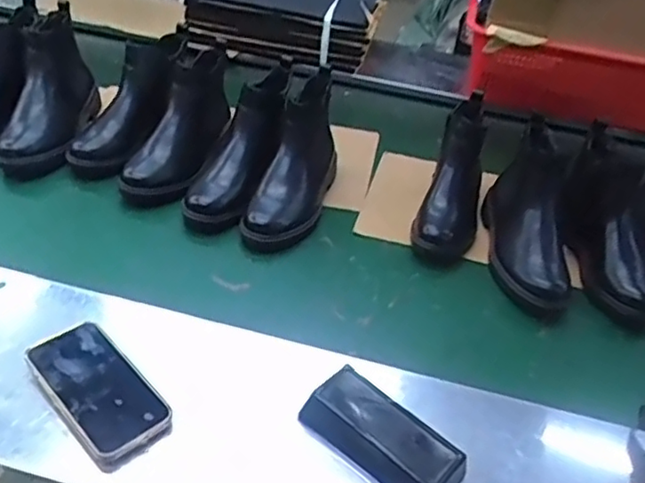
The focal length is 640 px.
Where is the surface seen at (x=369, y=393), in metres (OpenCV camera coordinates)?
(0.046, 0.150, 0.633)

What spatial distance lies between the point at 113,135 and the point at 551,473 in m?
0.72

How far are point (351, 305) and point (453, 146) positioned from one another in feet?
0.90

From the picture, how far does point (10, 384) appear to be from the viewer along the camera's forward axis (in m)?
0.65

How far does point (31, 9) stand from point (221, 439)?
790 mm

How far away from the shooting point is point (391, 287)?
83.0 centimetres

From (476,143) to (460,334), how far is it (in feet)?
0.89

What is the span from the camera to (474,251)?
913 mm

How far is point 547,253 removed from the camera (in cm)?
81.6

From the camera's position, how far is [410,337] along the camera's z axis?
0.78 metres

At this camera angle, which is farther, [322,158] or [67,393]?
[322,158]

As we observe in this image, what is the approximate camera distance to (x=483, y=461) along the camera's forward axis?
62.7 centimetres

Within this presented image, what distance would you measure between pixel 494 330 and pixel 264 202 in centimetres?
34.8

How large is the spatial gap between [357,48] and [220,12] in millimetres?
268

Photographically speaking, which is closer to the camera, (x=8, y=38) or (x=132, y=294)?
(x=132, y=294)

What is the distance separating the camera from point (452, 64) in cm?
134.4

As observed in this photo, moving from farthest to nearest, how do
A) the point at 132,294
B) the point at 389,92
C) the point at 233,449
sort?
the point at 389,92, the point at 132,294, the point at 233,449

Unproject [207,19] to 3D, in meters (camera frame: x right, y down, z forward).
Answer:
(-0.223, -0.431, 1.245)

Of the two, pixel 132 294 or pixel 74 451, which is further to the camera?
pixel 132 294

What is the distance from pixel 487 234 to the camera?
0.91 m

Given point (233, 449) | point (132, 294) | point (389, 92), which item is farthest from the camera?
point (389, 92)

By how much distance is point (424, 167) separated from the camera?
3.303ft

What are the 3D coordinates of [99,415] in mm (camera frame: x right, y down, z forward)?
(-214, 166, 615)
